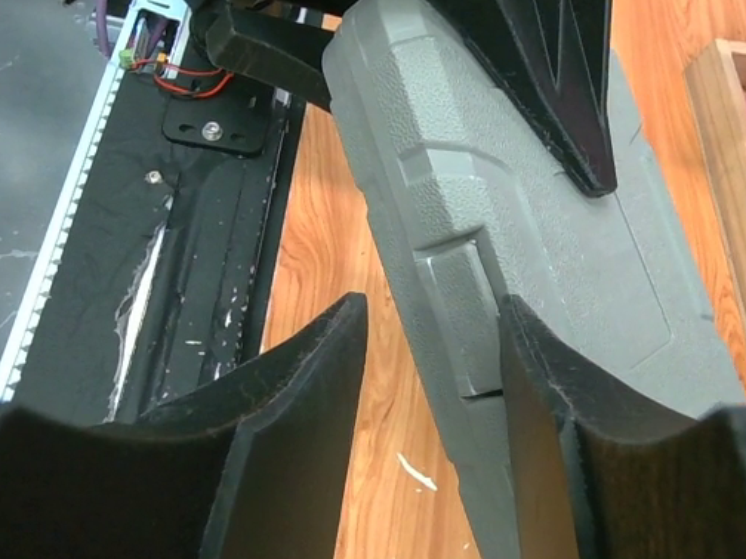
Please check if the fingers are aligned to the grey case at <478, 218> within 7.9 mm. Yes or no?
=> No.
In the direction the gripper is pointing, how far off is the grey case at <478, 218>? Roughly is fine.
=> Around 18 mm.
